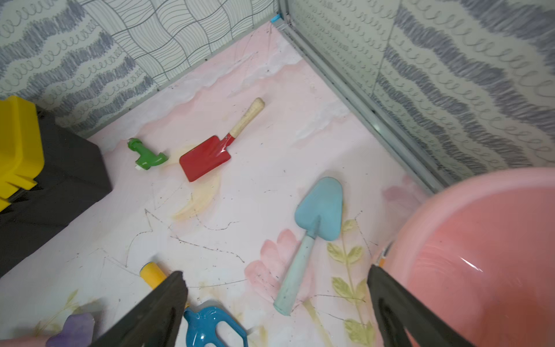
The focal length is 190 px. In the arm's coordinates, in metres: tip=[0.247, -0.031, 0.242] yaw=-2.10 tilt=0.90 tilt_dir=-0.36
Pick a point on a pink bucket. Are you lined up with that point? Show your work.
Pink bucket: at (471, 254)
Where the gripper would land, going straight down: (304, 268)
Gap right in the picture: about 0.220 m
Gap up in the picture: about 0.018 m
Picture right, in the arm's axes = (cos(yaw), sin(yaw)) = (cos(-2.10), sin(-2.10)) = (-0.505, -0.863)
Picture up, in the arm's axes = (-sin(yaw), cos(yaw)) = (0.863, -0.505)
Move = gap right * picture right + gap up * picture up = 0.220 * (-0.505, -0.863) + 0.018 * (0.863, -0.505) = (-0.096, -0.199) m
Target = tip + move = (0.247, -0.031) + (-0.096, -0.199) = (0.151, -0.230) m
Length of the move = sqrt((-0.096)^2 + (-0.199)^2) = 0.221 m
Lined up (within 0.02 m)? 0.221 >= 0.02, so no
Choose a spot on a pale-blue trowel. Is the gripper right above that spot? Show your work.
Pale-blue trowel: at (318, 212)
Where the gripper would land, going straight down: (304, 268)
Gap right in the picture: about 0.027 m
Gap up in the picture: about 0.077 m
Picture right, in the arm's axes = (cos(yaw), sin(yaw)) = (cos(-2.10), sin(-2.10)) = (-0.505, -0.863)
Picture up, in the arm's axes = (-sin(yaw), cos(yaw)) = (0.863, -0.505)
Move = gap right * picture right + gap up * picture up = 0.027 * (-0.505, -0.863) + 0.077 * (0.863, -0.505) = (0.053, -0.062) m
Target = tip + move = (0.247, -0.031) + (0.053, -0.062) = (0.300, -0.093) m
Length of the move = sqrt(0.053^2 + (-0.062)^2) = 0.082 m
Lined up (within 0.02 m)? 0.082 >= 0.02, so no
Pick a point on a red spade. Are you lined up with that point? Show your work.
Red spade: at (209, 154)
Where the gripper would land, going straight down: (304, 268)
Gap right in the picture: about -0.183 m
Gap up in the picture: about 0.193 m
Picture right, in the arm's axes = (cos(yaw), sin(yaw)) = (cos(-2.10), sin(-2.10)) = (-0.505, -0.863)
Picture up, in the arm's axes = (-sin(yaw), cos(yaw)) = (0.863, -0.505)
Move = gap right * picture right + gap up * picture up = -0.183 * (-0.505, -0.863) + 0.193 * (0.863, -0.505) = (0.259, 0.060) m
Target = tip + move = (0.247, -0.031) + (0.259, 0.060) = (0.506, 0.029) m
Length of the move = sqrt(0.259^2 + 0.060^2) = 0.266 m
Lined up (within 0.02 m)? 0.266 >= 0.02, so no
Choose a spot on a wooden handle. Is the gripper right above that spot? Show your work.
Wooden handle: at (257, 106)
Where the gripper would land, going straight down: (304, 268)
Gap right in the picture: about -0.074 m
Gap up in the picture: about 0.264 m
Picture right, in the arm's axes = (cos(yaw), sin(yaw)) = (cos(-2.10), sin(-2.10)) = (-0.505, -0.863)
Picture up, in the arm's axes = (-sin(yaw), cos(yaw)) = (0.863, -0.505)
Move = gap right * picture right + gap up * picture up = -0.074 * (-0.505, -0.863) + 0.264 * (0.863, -0.505) = (0.265, -0.069) m
Target = tip + move = (0.247, -0.031) + (0.265, -0.069) = (0.512, -0.100) m
Length of the move = sqrt(0.265^2 + (-0.069)^2) = 0.274 m
Lined up (within 0.02 m)? 0.274 >= 0.02, so no
